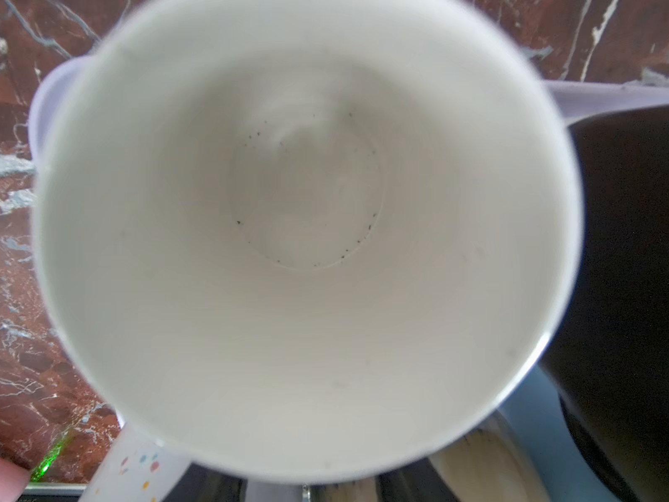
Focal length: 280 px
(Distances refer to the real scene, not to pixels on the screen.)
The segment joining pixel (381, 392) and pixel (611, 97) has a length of 13.8 centimeters.
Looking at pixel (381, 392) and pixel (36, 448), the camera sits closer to pixel (381, 392).
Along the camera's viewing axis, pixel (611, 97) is 11.7 centimeters out.
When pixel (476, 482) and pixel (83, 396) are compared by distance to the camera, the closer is pixel (476, 482).
